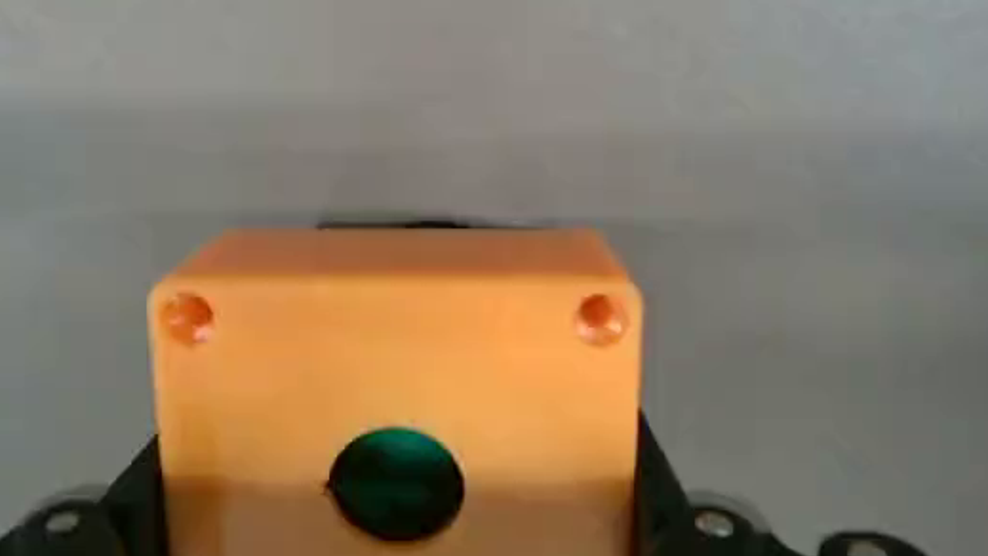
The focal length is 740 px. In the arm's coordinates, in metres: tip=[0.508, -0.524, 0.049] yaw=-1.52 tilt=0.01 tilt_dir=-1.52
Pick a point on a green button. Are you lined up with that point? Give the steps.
Green button: pixel (395, 484)
Going straight down, the gripper lands at: (415, 425)
Offset right in the picture: about -0.002 m
Offset up in the picture: about 0.005 m (measured parallel to the ground, though from here the point appears below the landing spot)
Picture right, in the arm's axes = (cos(yaw), sin(yaw)) = (cos(-1.52), sin(-1.52)) = (0.051, -0.999)
Picture up, in the arm's axes = (-sin(yaw), cos(yaw)) = (0.999, 0.051)
Move = offset right * picture right + offset up * picture up = -0.002 * (0.051, -0.999) + 0.005 * (0.999, 0.051) = (0.005, 0.002) m
Goal = tip + move = (0.508, -0.524) + (0.005, 0.002) = (0.513, -0.522) m
Distance to move = sqrt(0.005^2 + 0.002^2) = 0.005 m
Lined up (within 0.02 m)? 0.005 < 0.02, so yes
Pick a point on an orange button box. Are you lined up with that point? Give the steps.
Orange button box: pixel (271, 387)
Going straight down, the gripper lands at: (415, 425)
Offset right in the picture: about -0.021 m
Offset up in the picture: about 0.023 m
Picture right, in the arm's axes = (cos(yaw), sin(yaw)) = (cos(-1.52), sin(-1.52)) = (0.051, -0.999)
Picture up, in the arm's axes = (-sin(yaw), cos(yaw)) = (0.999, 0.051)
Move = offset right * picture right + offset up * picture up = -0.021 * (0.051, -0.999) + 0.023 * (0.999, 0.051) = (0.022, 0.022) m
Goal = tip + move = (0.508, -0.524) + (0.022, 0.022) = (0.530, -0.502) m
Distance to move = sqrt(0.022^2 + 0.022^2) = 0.031 m
Lined up (within 0.02 m)? 0.031 >= 0.02, so no
